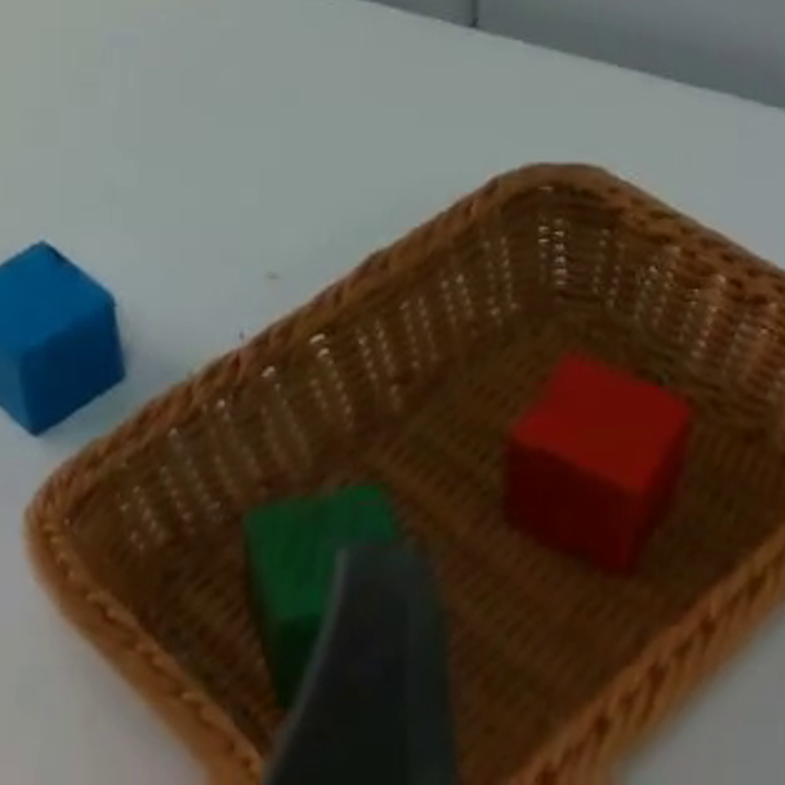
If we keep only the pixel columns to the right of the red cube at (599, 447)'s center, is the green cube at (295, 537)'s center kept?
no

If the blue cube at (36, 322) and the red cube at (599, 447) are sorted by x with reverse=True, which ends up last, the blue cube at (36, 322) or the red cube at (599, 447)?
the blue cube

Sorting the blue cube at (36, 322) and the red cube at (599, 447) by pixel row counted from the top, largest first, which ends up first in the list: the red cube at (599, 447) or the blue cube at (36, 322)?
the red cube

